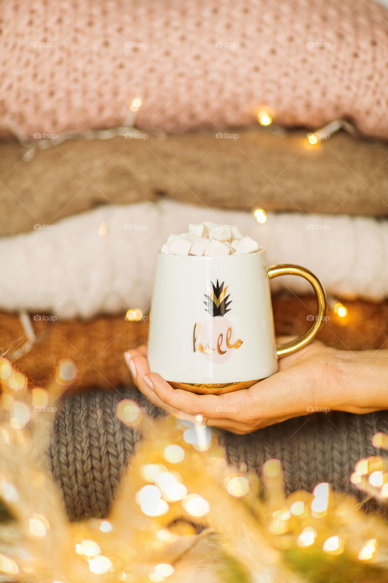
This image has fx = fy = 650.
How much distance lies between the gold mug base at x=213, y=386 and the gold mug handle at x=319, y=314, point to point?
4.0in
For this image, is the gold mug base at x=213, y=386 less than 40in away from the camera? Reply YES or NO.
YES
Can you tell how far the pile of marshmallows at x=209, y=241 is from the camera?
18.2in
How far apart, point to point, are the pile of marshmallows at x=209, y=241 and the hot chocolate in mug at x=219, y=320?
2.2in
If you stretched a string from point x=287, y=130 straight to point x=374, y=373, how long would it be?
8.4in
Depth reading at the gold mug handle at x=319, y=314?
19.6in
